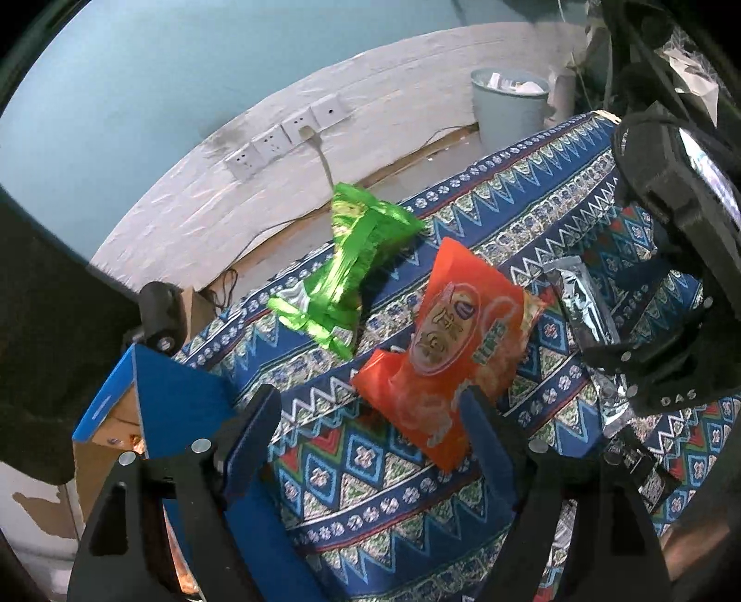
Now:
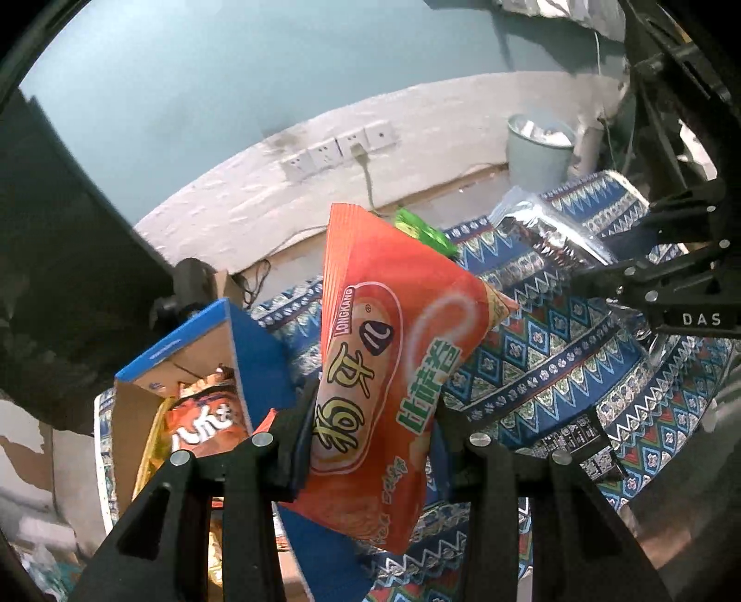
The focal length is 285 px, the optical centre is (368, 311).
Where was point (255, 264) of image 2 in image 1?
[221, 275]
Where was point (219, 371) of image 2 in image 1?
hidden
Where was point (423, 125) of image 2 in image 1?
[377, 94]
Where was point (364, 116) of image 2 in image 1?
[310, 94]
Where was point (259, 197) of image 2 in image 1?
[209, 203]
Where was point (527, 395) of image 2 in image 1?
[543, 415]
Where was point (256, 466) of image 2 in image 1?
on the gripper
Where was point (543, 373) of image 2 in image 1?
[562, 380]
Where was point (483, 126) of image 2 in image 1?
[445, 86]
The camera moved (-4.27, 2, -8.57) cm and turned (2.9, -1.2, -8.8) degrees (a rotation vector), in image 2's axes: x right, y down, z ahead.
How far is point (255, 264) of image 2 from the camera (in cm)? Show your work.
Match in image 1: (221, 275)
Lens distortion: too large to triangulate
Depth ≈ 94.9 cm
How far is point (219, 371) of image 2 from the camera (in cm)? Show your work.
Match in image 1: hidden, so can't triangulate
Depth ≈ 31.8 cm
